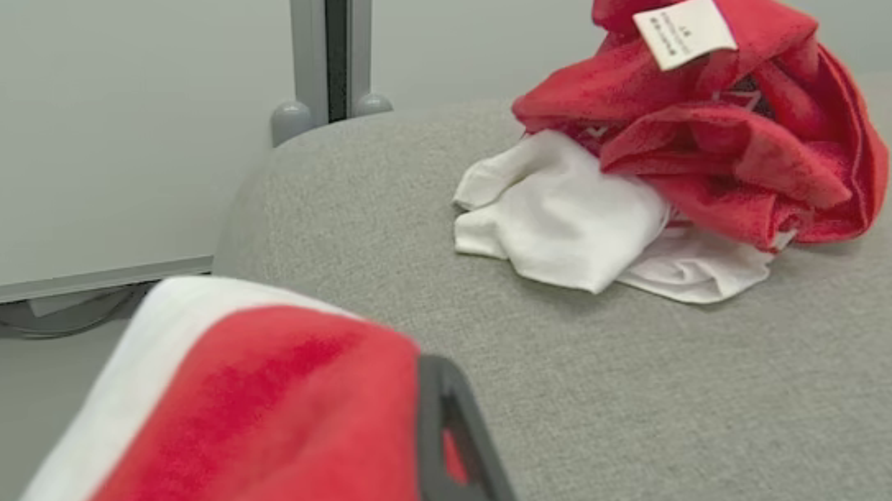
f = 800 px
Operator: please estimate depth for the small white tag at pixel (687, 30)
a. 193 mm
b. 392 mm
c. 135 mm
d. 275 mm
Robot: d.
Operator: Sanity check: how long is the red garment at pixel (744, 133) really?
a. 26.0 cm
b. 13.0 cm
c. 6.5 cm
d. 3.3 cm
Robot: b.
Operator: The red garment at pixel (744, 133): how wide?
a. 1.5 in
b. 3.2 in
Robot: b.
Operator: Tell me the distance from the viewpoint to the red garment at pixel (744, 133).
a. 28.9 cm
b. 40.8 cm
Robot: a.
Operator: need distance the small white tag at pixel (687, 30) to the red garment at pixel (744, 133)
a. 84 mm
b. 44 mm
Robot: b.
